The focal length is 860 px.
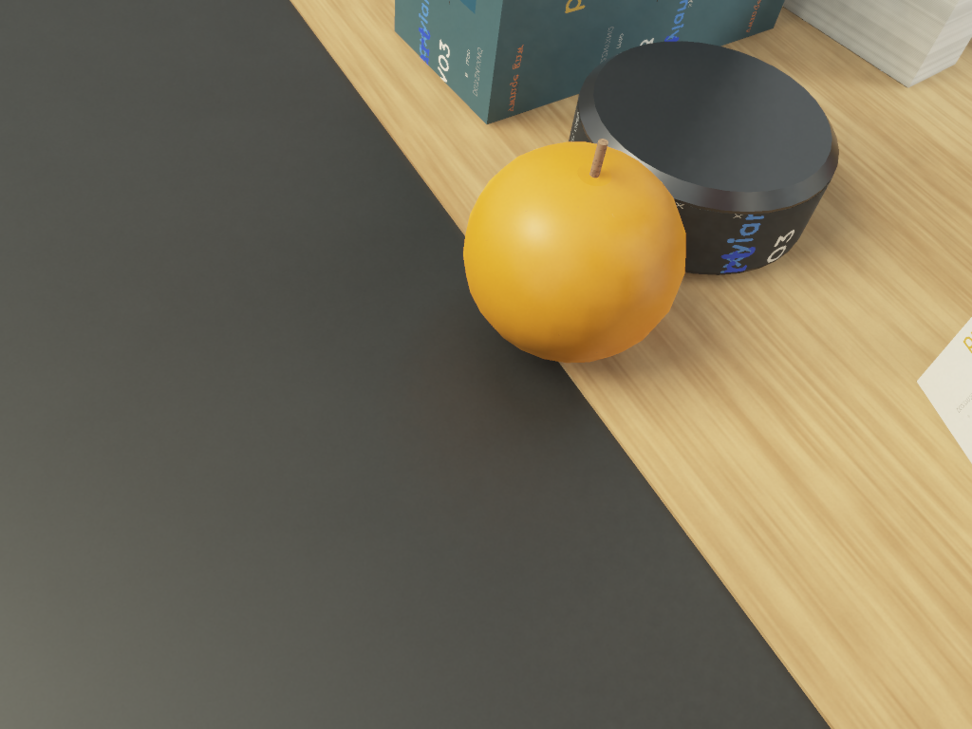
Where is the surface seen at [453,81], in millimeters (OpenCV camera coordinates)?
(-12, -105, 319)

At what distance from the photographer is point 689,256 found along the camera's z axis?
26.7cm

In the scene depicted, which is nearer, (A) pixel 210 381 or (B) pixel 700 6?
(A) pixel 210 381

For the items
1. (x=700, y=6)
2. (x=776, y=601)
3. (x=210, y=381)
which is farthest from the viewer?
(x=700, y=6)

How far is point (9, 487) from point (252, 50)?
19.2 cm

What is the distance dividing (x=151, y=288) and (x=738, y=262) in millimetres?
179

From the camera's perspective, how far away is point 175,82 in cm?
31.1

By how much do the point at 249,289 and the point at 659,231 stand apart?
0.398 feet

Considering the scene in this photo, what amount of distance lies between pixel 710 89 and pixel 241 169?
0.16m

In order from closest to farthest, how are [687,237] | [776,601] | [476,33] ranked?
[776,601], [687,237], [476,33]

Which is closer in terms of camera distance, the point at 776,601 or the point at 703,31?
the point at 776,601

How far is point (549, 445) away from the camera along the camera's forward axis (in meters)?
0.23

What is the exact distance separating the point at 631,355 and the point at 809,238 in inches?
3.48

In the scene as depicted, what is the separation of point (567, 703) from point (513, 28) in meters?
0.21

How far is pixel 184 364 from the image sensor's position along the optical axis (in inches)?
9.33

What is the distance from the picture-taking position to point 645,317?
22.1 cm

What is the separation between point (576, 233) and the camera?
0.683 feet

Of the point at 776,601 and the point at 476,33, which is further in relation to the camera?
the point at 476,33

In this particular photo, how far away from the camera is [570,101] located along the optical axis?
0.33 meters

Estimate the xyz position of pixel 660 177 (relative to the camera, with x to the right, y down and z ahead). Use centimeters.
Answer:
(5.1, -5.5, 25.2)

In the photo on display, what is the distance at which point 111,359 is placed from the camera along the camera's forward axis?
23.5cm

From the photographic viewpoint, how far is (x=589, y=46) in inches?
12.35

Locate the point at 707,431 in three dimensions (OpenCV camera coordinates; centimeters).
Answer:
(6.2, 1.9, 24.0)
